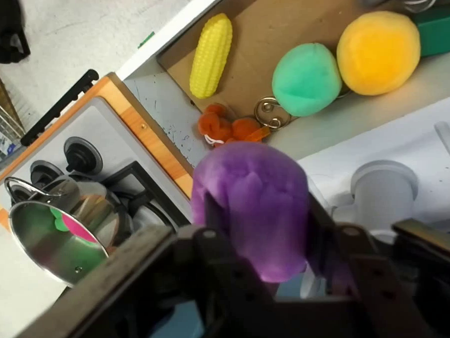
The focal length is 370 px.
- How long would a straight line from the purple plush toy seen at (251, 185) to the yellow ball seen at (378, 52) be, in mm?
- 234 mm
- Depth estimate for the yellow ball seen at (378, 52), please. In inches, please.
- 12.4 in
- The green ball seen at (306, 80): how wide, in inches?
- 2.6 in
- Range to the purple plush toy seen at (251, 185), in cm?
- 15.7 cm
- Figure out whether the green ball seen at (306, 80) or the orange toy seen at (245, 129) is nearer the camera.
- the green ball
